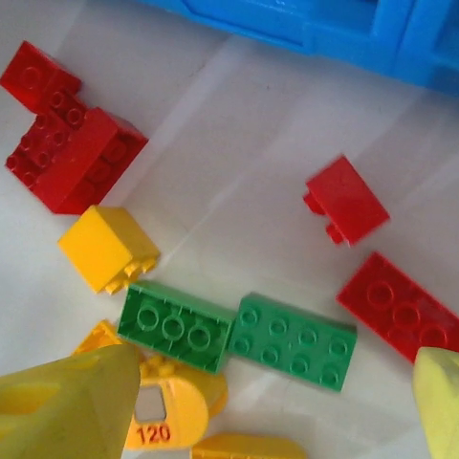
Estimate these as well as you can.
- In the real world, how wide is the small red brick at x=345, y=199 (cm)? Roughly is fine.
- Approximately 2 centimeters.
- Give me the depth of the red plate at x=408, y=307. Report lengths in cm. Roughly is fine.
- Approximately 18 centimeters.
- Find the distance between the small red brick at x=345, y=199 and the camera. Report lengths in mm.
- Approximately 146 millimeters.
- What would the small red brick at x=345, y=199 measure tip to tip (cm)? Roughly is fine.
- Approximately 3 centimeters.
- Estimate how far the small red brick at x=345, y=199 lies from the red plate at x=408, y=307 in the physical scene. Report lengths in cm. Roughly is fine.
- Approximately 7 centimeters.
